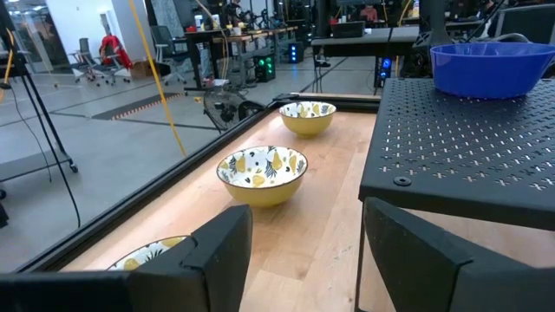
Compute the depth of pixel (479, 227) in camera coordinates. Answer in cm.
about 32.7 cm

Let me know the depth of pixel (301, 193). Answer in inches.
about 16.4 in

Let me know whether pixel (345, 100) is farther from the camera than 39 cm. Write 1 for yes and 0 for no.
1

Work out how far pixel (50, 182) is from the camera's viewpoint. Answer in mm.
about 2271 mm

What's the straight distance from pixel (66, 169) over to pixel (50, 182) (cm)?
about 20.2 cm

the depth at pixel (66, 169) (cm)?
about 244.7 cm

